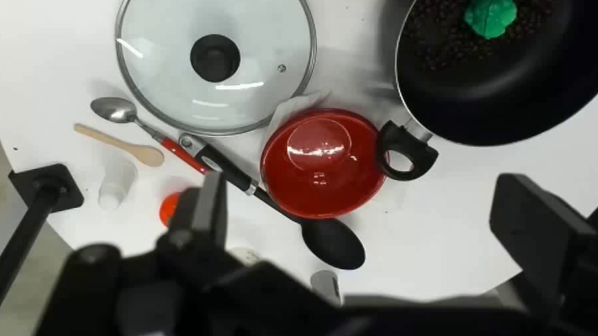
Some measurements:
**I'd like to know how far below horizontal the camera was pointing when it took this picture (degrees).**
55

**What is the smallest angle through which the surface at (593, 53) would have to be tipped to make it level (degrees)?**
81

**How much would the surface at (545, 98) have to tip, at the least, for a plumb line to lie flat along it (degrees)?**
21

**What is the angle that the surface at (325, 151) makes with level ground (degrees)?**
2

